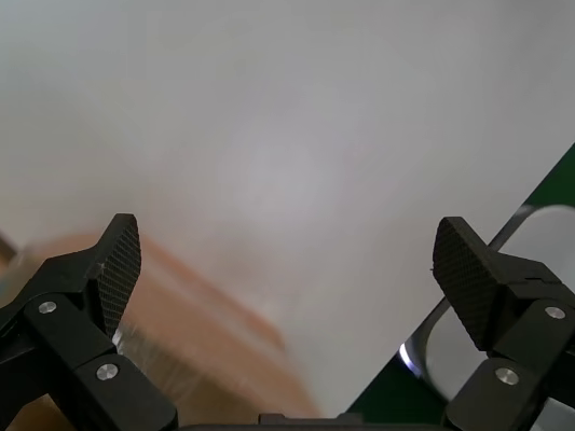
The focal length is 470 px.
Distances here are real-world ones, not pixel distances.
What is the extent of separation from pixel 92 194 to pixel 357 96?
0.889 feet

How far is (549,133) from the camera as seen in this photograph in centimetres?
51.1

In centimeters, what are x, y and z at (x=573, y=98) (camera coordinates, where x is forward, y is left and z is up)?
(50.7, -30.0, 12.4)

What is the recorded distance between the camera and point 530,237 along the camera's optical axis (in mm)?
898

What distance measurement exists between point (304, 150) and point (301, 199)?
49mm

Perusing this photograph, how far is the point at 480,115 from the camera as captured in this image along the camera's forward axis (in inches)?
19.47

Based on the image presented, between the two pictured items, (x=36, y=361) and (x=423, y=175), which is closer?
(x=36, y=361)

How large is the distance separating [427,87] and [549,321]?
16.14 inches

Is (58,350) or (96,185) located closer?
(58,350)

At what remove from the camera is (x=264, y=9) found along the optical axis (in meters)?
0.431

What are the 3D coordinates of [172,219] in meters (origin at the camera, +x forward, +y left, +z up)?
(0.444, 0.111, -0.003)

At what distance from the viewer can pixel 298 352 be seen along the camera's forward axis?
0.485 metres

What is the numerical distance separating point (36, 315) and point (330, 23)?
0.413 m

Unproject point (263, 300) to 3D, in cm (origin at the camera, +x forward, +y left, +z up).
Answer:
(47.4, 2.5, -8.5)

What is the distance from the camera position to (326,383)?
0.493 meters

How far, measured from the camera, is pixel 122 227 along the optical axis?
5.64 inches

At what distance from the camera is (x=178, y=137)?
0.434 m

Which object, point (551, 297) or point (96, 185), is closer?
point (551, 297)

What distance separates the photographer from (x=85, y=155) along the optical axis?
418 millimetres

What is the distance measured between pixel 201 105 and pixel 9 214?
7.92 inches

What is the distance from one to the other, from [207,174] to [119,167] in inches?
3.23
